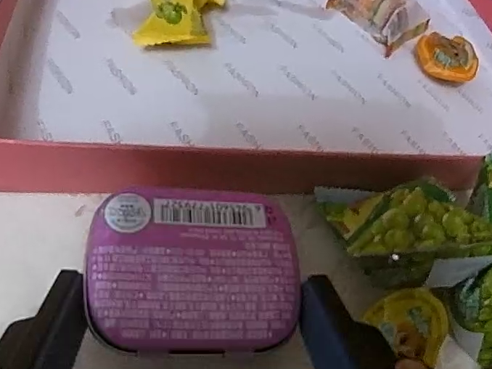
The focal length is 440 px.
Operator: When the green packet at x=485, y=304 is pulled away from the purple packet at x=182, y=272, which side of the green packet at x=485, y=304 goes last, left or right?
(A) left
(B) right
Robot: A
Operator: If a divider were set up midway between the green packet at x=485, y=304 and the purple packet at x=182, y=272, which compartment would the purple packet at x=182, y=272 end up in, from the camera's view: left or right?
(A) left
(B) right
Robot: A
